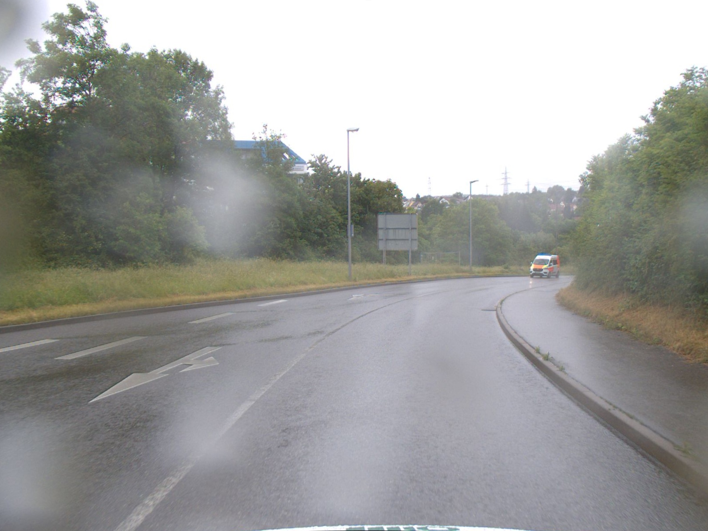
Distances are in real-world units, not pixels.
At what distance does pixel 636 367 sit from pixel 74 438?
287 inches

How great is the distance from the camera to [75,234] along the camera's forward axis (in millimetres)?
29039

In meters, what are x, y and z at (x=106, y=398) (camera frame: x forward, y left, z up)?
(7.91, 2.72, -1.39)

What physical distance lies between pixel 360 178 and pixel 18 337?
216 feet

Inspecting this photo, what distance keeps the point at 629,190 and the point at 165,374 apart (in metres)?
16.4

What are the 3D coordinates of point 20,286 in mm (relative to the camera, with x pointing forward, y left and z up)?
(16255, 7529, -459)

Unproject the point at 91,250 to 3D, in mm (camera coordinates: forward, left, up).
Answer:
(28974, 10569, 570)

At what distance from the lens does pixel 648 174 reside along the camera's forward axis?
1751 centimetres

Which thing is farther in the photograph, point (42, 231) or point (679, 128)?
point (42, 231)

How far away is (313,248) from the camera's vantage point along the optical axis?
218ft

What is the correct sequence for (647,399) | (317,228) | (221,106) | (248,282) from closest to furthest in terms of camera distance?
(647,399), (248,282), (221,106), (317,228)

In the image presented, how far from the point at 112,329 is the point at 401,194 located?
65244 millimetres

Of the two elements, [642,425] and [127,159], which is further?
[127,159]

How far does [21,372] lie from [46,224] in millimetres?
21234

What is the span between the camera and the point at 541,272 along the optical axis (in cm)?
7309

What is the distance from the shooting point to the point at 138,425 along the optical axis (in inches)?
264

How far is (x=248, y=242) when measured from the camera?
59317mm

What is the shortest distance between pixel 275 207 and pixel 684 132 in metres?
48.9

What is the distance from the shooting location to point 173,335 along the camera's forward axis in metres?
14.2

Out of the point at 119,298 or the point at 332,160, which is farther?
the point at 332,160

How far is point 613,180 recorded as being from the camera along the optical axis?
84.9 feet

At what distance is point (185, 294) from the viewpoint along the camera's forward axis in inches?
874

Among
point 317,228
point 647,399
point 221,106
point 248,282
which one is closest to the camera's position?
point 647,399
